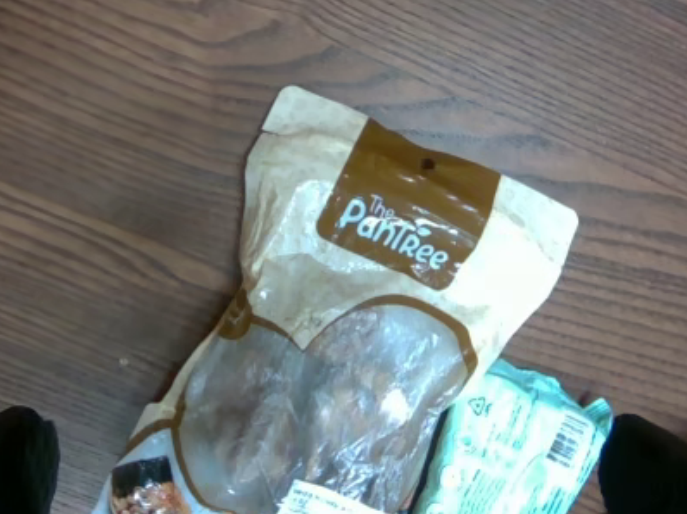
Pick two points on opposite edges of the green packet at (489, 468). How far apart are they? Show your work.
Actual size ~ 7.4 cm
Edge pixels: (433, 447), (574, 502)
Apparent size = sqrt((574 - 433)**2 + (502 - 447)**2) = 151 px
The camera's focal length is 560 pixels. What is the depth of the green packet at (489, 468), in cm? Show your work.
Depth = focal length * actual size / apparent size = 560 * 7.4 / 151 = 27.4 cm
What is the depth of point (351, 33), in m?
0.273
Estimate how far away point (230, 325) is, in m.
0.245
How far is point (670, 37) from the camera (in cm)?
28.5
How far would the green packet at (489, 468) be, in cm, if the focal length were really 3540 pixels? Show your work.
Depth = focal length * actual size / apparent size = 3540 * 7.4 / 151 = 173.5 cm
